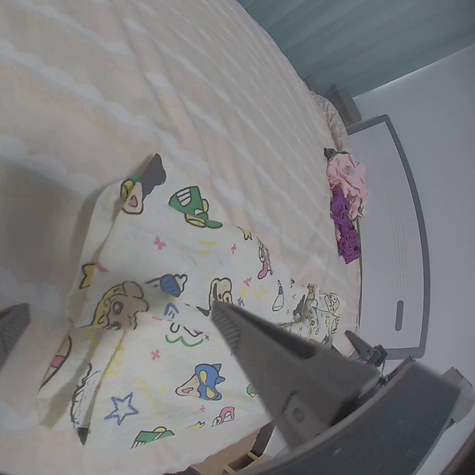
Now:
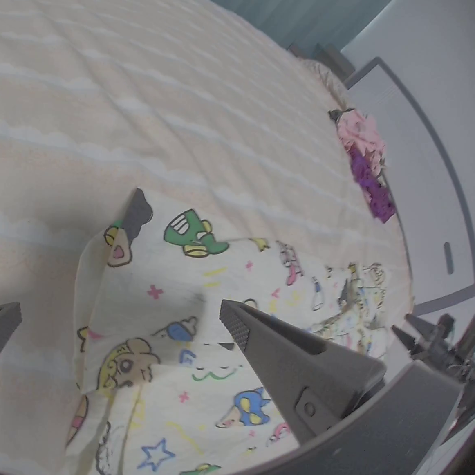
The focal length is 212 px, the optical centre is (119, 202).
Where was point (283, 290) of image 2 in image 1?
[254, 281]
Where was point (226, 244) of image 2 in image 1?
[219, 223]
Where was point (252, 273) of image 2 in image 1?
[234, 255]
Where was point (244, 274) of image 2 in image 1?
[229, 254]
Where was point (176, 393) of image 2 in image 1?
[150, 349]
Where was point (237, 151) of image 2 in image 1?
[238, 153]
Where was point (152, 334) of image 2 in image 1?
[147, 282]
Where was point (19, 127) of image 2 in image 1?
[54, 68]
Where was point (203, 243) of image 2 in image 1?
[200, 217]
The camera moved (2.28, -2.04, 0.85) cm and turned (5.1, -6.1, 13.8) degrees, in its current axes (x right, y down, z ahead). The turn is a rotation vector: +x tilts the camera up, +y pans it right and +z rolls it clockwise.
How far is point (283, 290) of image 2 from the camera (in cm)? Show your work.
Match in image 1: (254, 281)
Lens distortion: too large to triangulate
Depth by eye ≈ 14.3 cm
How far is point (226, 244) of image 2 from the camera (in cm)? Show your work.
Match in image 1: (219, 223)
Lens distortion: too large to triangulate
Depth by eye ≈ 13.9 cm
